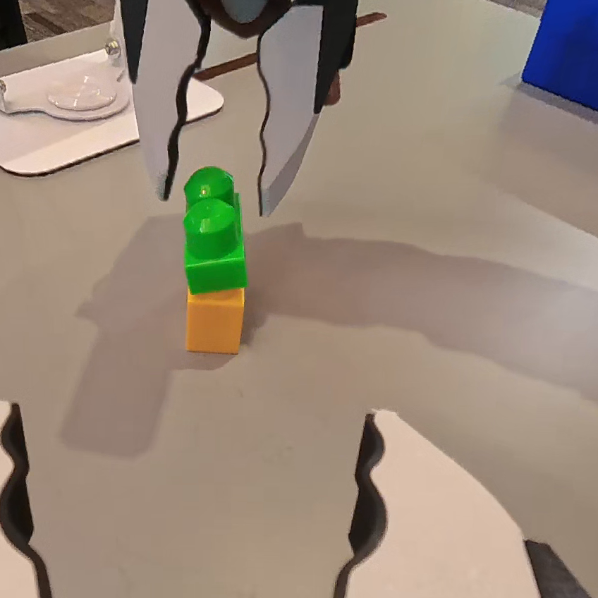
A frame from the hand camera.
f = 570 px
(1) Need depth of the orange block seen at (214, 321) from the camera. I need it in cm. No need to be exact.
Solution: approx. 32 cm
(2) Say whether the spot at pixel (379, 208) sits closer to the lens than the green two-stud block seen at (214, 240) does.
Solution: no
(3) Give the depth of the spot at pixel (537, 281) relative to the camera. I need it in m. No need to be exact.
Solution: approx. 0.44 m
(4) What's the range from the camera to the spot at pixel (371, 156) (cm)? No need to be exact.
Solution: approx. 55 cm
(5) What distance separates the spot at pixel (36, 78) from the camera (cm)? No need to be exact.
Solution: approx. 57 cm
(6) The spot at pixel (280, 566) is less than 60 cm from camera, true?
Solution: yes
